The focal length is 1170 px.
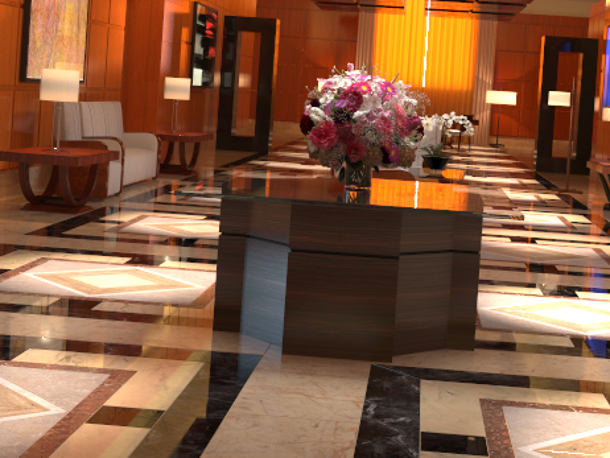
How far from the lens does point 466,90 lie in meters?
32.5

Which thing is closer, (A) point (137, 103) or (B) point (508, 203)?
(B) point (508, 203)

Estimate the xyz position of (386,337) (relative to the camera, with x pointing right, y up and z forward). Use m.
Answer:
(0.38, -0.50, 5.52)

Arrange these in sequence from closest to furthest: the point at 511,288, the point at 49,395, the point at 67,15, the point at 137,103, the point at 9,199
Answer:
the point at 49,395 → the point at 511,288 → the point at 9,199 → the point at 67,15 → the point at 137,103

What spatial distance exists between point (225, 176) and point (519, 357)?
1.84 meters

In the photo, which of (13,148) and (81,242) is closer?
(81,242)

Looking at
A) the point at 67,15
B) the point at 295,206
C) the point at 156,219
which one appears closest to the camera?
the point at 295,206

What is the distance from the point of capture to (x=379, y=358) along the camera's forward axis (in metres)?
5.54

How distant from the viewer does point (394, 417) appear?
463 cm

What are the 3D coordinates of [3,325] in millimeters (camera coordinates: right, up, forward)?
(-1467, -461, 5861)

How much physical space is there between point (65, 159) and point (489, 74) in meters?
23.7

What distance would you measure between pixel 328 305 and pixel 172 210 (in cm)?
593

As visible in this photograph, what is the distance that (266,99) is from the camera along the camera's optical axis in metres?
21.6

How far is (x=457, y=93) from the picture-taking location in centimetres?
3250

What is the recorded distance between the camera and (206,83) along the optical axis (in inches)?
825

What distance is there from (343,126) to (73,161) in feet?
15.7

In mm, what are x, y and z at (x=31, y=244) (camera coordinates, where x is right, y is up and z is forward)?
(-1959, -105, 8544)

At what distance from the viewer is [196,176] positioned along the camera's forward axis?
15.4 m

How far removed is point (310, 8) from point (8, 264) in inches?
1025

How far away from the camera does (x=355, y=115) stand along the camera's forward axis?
19.1 feet

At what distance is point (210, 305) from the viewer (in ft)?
21.9

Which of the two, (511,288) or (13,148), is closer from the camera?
(511,288)

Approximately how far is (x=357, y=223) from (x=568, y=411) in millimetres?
1291
